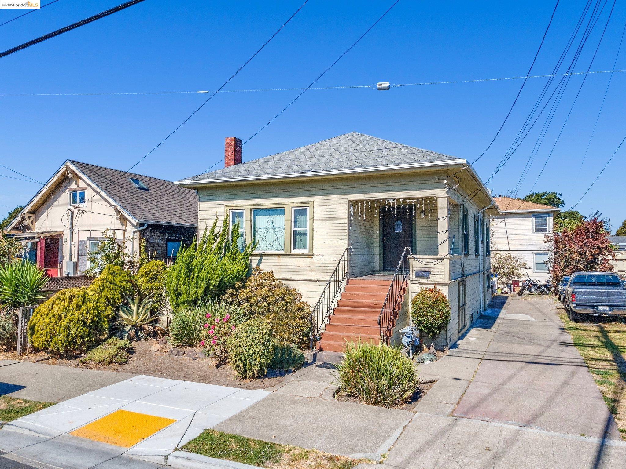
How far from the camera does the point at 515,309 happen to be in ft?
65.4

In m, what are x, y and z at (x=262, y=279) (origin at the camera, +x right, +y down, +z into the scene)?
(-1.41, 1.25, 12.27)

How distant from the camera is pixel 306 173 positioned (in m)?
12.8

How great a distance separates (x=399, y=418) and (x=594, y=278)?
1351 cm

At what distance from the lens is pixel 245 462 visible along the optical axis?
207 inches

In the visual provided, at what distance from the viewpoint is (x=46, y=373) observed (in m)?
9.39

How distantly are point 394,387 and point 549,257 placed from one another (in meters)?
25.0

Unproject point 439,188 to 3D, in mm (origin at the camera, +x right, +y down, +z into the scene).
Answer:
(3395, -1233, 11742)

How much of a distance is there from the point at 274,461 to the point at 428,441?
2.02m

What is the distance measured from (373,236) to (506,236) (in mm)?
18985

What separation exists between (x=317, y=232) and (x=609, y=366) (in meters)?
7.82

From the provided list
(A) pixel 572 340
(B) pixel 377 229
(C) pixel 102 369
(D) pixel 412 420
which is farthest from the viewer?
(B) pixel 377 229

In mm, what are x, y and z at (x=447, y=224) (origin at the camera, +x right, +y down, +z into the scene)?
(3605, -258, 11758)

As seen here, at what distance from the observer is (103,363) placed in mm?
9953

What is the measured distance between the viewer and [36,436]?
6.24 meters

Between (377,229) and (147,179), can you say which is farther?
(147,179)

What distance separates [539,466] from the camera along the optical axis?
197 inches

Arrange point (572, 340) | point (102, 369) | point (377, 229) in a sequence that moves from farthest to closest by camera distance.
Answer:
point (377, 229)
point (572, 340)
point (102, 369)

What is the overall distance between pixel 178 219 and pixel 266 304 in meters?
9.45

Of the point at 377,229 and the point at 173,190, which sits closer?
the point at 377,229

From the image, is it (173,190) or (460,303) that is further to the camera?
(173,190)

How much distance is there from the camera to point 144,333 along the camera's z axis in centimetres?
1184

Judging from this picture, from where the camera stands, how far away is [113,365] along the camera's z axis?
9.88 metres
